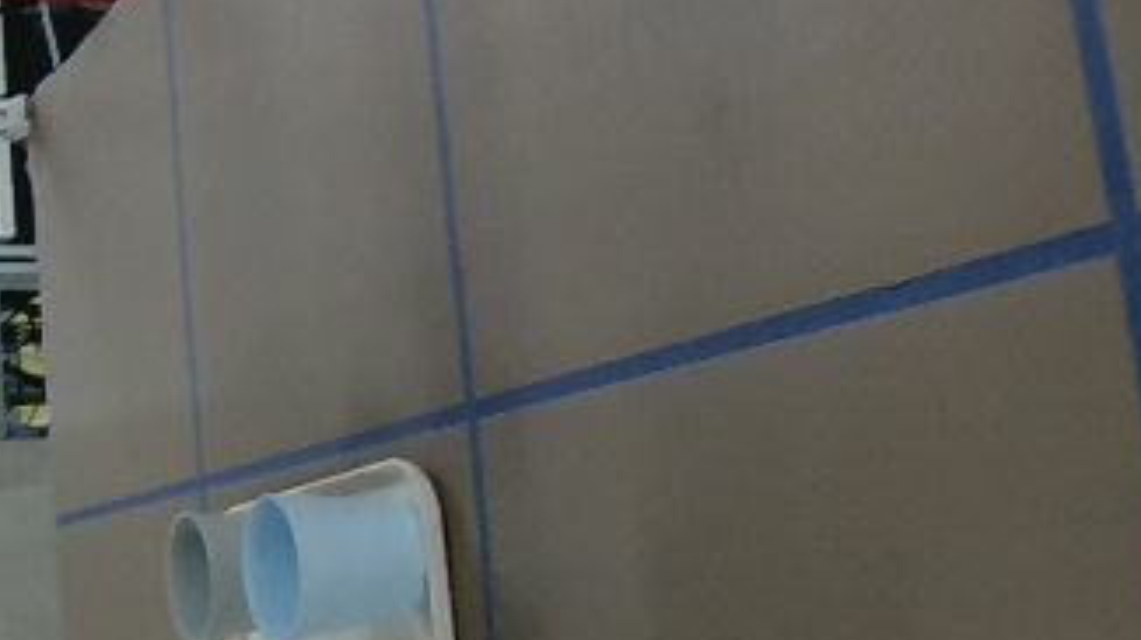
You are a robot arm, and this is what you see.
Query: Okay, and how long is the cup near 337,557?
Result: approximately 96 mm
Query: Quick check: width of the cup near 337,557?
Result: approximately 67 mm
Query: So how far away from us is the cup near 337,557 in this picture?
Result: approximately 794 mm
